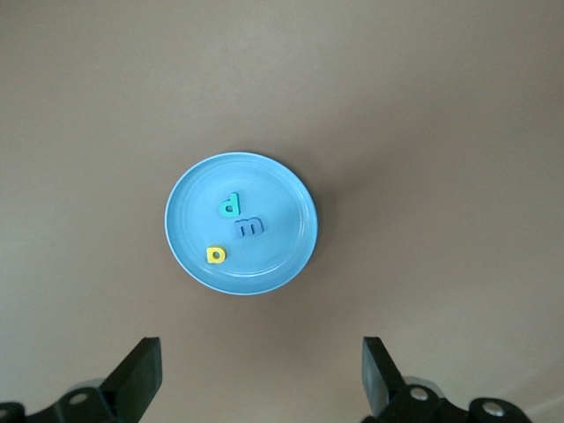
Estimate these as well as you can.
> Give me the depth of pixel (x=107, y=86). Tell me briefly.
413 mm.
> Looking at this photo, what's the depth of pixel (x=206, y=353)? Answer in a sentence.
I'd estimate 536 mm.
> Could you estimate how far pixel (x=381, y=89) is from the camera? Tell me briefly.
415 mm, roughly.
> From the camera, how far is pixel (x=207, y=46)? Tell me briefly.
Maybe 400 mm.
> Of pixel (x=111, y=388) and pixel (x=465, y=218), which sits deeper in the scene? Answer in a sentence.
Pixel (x=465, y=218) sits farther back.
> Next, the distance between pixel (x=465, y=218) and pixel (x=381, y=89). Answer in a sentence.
I get 212 mm.
